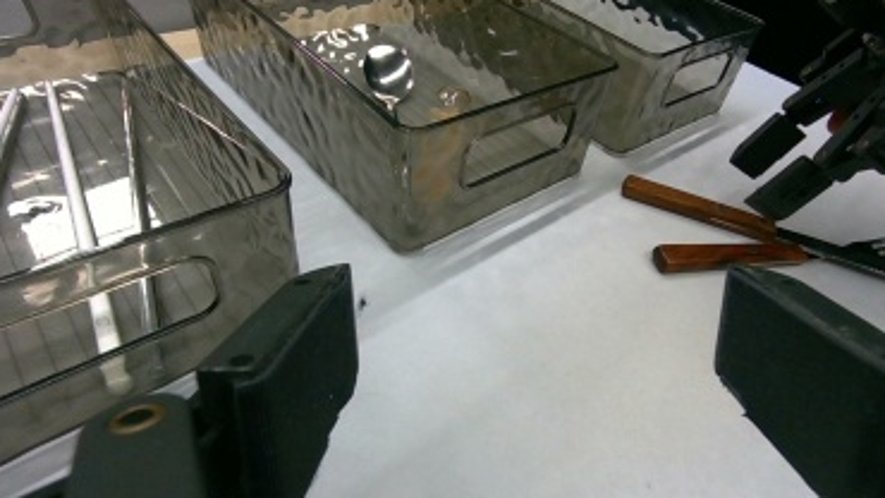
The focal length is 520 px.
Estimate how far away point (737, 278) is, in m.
0.09
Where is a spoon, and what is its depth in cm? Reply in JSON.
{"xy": [386, 61], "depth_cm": 36.9}
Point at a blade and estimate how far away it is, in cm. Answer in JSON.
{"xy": [824, 250], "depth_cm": 31.7}
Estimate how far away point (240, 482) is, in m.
0.07
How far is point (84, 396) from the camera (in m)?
0.18
